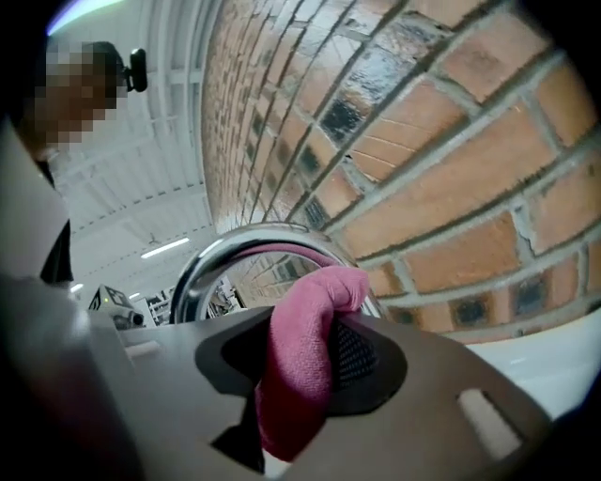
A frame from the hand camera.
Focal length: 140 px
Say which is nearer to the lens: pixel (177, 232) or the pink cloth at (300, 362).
Should be the pink cloth at (300, 362).

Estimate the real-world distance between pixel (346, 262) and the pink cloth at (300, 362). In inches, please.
The distance is about 2.8 inches.

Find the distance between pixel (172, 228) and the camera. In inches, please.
Close to 101.8 inches.

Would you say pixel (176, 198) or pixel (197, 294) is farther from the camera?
Looks like pixel (176, 198).

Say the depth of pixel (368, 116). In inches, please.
That's 4.2 inches.

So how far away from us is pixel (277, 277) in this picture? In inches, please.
Close to 18.5 inches.

